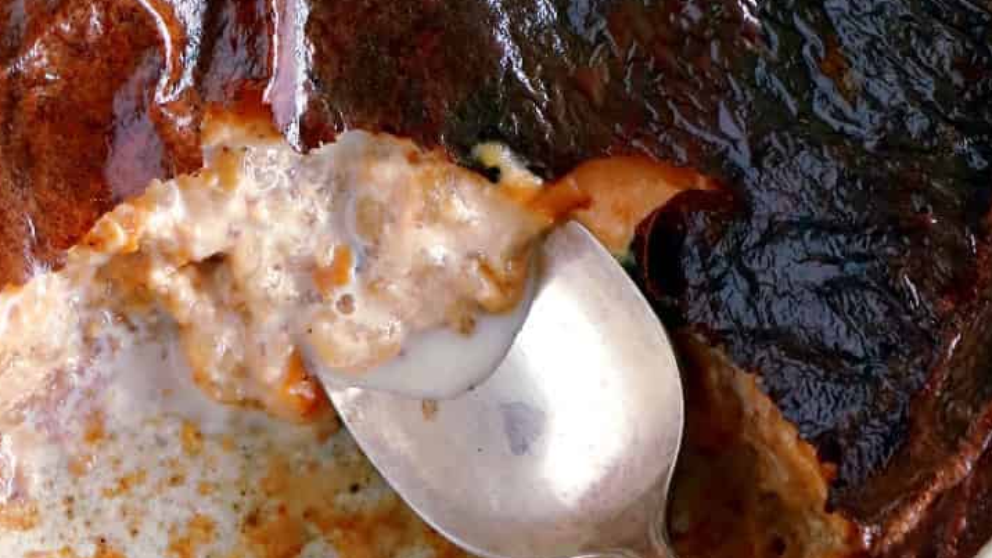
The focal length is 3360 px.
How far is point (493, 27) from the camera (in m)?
0.461
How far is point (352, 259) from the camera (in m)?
0.469
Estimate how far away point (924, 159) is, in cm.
44.4
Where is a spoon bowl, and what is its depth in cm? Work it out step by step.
Pixel: (541, 423)
Edge pixels: (416, 510), (662, 330)
Apparent size = √((662 - 416)² + (510 - 330)²) = 305 px
Real size ≈ 4.2 cm
Distance = focal length × real size / apparent size = 3360 × 4.2 / 305 = 46.3 cm
